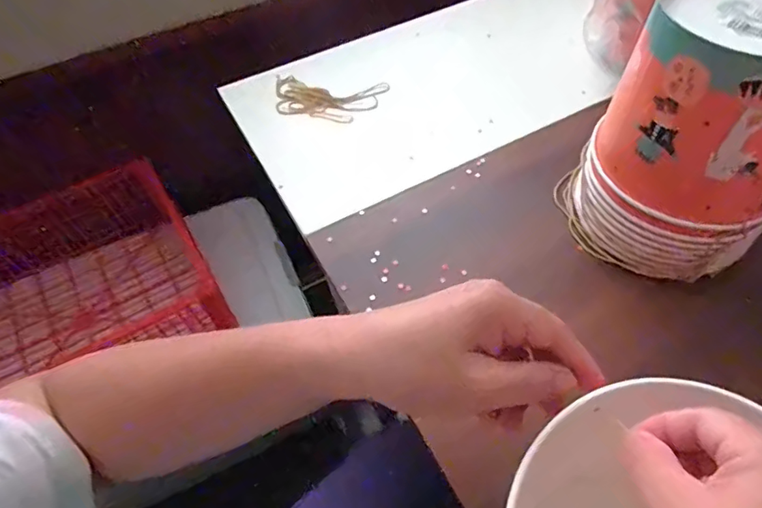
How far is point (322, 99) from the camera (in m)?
0.615
